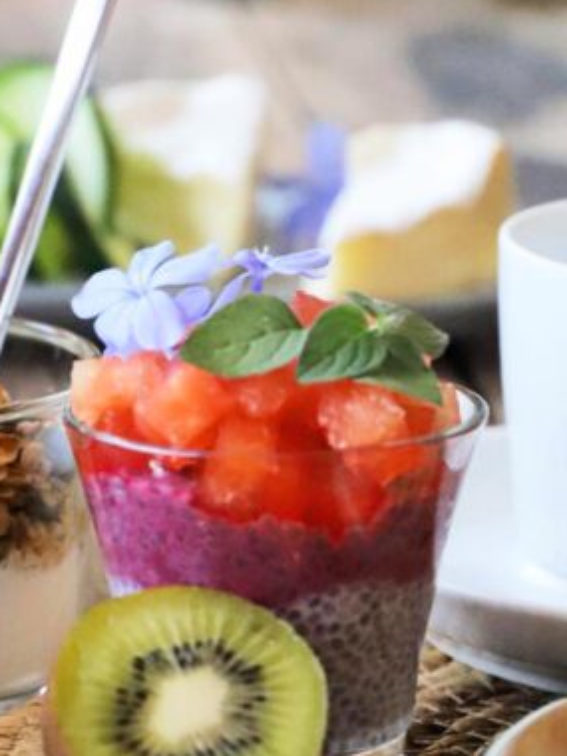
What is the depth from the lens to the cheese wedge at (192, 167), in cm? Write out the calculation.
Edge pixels: (182, 80), (182, 252)
Real size parallel to the image plane: about 4.9 cm
Size in the image = 252 - 80 = 172 px
Focal length: about 4870 px
Depth = focal length * real size / size in the image = 4870 * 4.9 / 172 = 138.7 cm
